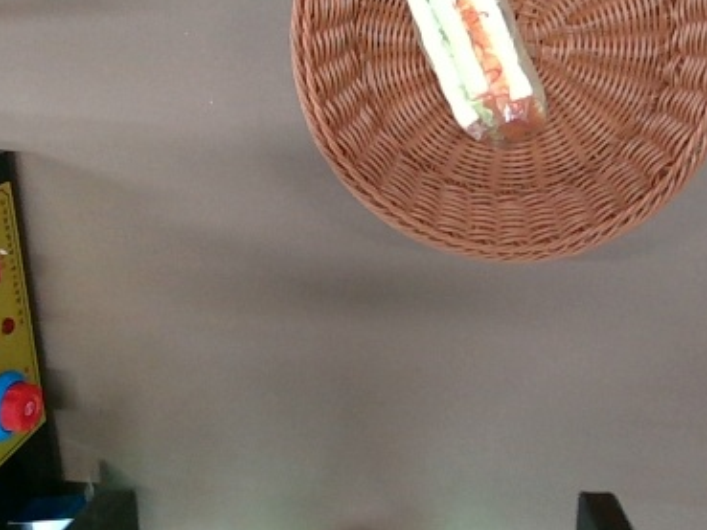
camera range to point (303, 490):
71 cm.
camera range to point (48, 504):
71 cm.
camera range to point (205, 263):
64 cm.
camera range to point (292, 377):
67 cm.
